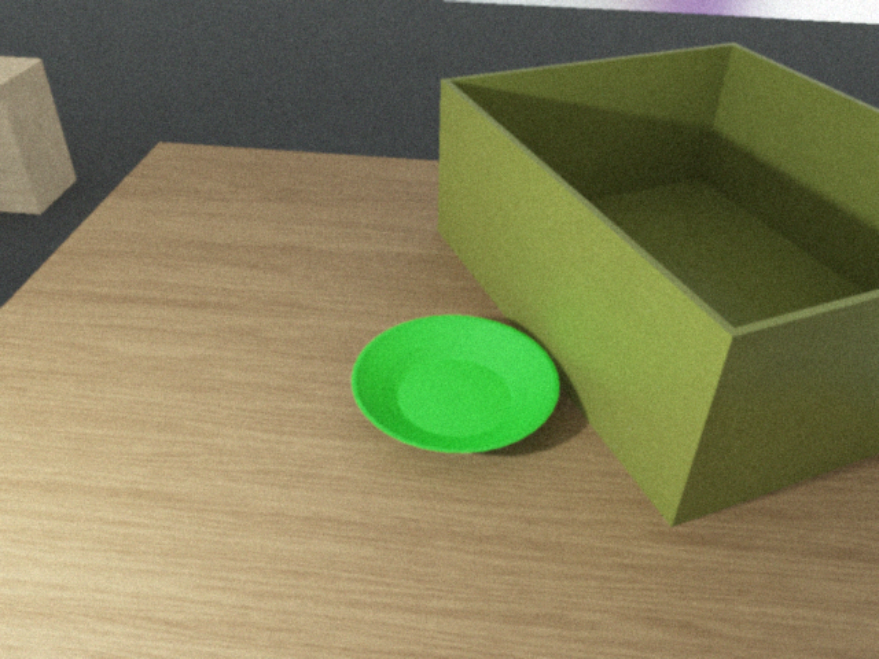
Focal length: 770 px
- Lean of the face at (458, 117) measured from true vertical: 0°
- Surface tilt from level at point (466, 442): 31°
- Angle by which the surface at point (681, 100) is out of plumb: 0°
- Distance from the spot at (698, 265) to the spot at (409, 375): 12.1 inches
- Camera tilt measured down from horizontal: 38°
